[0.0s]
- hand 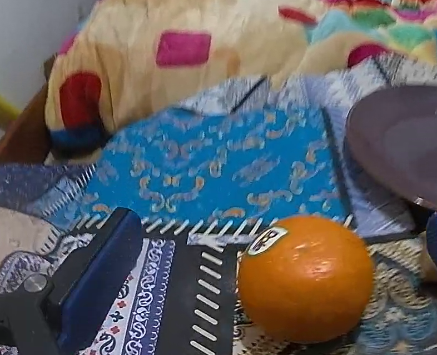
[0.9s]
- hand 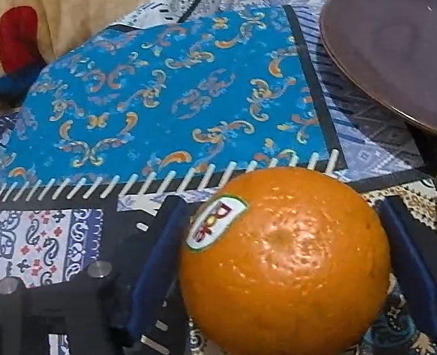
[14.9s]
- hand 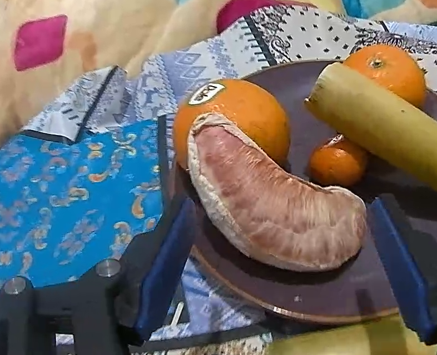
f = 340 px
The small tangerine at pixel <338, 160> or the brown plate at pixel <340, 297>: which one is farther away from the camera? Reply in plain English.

Out of the small tangerine at pixel <338, 160> and the brown plate at pixel <340, 297>, the one further from the camera is the small tangerine.

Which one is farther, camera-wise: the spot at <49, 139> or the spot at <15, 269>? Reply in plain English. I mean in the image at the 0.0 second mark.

Given the spot at <49, 139> and the spot at <15, 269>, the farther one from the lens is the spot at <49, 139>.

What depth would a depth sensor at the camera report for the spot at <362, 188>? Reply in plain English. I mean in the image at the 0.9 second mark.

The distance from the camera to the spot at <362, 188> is 14.5 centimetres.

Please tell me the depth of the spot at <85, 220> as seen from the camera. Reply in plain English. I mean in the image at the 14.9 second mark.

The estimated depth of the spot at <85, 220> from the camera is 21.7 centimetres.

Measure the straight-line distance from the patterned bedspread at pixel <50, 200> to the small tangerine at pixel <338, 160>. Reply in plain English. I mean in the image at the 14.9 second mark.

The segment joining the patterned bedspread at pixel <50, 200> and the small tangerine at pixel <338, 160> has a length of 19.5 centimetres.

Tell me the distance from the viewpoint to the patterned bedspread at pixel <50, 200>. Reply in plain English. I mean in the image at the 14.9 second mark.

The range from the camera to the patterned bedspread at pixel <50, 200> is 22.7 centimetres.

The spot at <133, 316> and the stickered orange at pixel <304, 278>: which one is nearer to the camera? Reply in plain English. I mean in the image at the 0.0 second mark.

Looking at the spot at <133, 316> and the stickered orange at pixel <304, 278>, the camera sits closer to the stickered orange at pixel <304, 278>.

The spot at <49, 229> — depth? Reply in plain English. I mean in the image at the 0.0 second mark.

The spot at <49, 229> is at a depth of 37.5 centimetres.

